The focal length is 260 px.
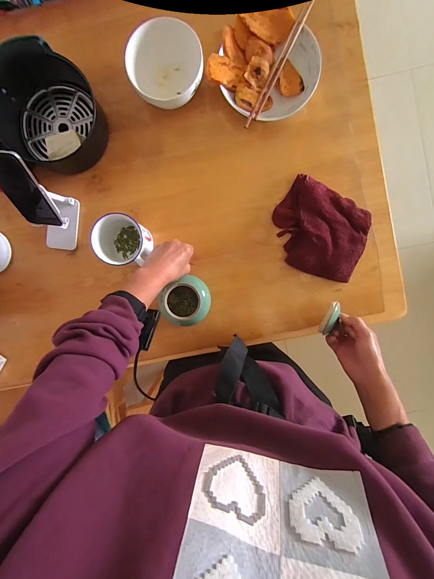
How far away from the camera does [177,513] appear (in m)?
0.182

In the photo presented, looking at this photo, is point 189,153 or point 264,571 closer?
point 264,571

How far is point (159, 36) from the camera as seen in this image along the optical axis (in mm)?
513

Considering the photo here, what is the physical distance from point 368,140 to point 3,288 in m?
0.861

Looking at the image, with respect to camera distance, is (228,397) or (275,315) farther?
(275,315)

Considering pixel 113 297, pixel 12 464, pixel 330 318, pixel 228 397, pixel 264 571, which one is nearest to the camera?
pixel 264 571

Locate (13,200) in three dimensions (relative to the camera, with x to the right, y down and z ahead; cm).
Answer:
(-38.4, -16.7, 49.8)

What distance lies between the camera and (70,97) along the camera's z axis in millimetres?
553

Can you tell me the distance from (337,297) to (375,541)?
437 millimetres

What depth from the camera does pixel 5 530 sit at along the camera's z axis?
16.9 centimetres

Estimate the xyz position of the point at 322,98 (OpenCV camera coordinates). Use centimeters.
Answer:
(21.6, -39.0, 54.0)

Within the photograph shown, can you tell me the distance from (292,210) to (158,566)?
0.528 m

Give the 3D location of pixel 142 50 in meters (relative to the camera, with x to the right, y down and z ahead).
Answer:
(-0.144, -0.464, 0.512)

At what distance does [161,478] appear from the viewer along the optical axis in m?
0.210

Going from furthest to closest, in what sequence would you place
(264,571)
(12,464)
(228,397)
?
(228,397)
(12,464)
(264,571)

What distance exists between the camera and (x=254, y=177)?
552 millimetres

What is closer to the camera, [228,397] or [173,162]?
[228,397]

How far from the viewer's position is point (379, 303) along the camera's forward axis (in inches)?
21.96

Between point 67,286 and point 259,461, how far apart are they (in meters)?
0.548

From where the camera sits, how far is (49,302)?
0.606 m

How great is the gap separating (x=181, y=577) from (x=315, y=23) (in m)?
0.833

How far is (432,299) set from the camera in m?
1.429

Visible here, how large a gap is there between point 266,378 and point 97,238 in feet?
1.266
